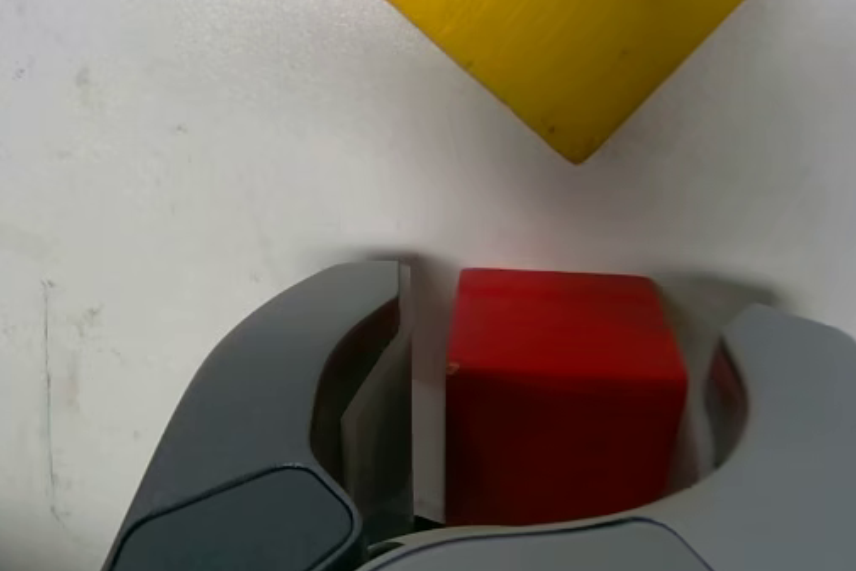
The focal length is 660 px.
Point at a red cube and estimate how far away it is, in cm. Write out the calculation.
Position in the image: (565, 392)
Opposite edges: (446, 397), (685, 397)
Span in the image = 685 - 446 = 239 px
True span ≈ 3.8 cm
Depth = focal length * true span / span in the image = 660 * 3.8 / 239 = 10.5 cm
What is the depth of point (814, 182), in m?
0.12
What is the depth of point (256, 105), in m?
0.13
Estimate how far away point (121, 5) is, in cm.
12.4
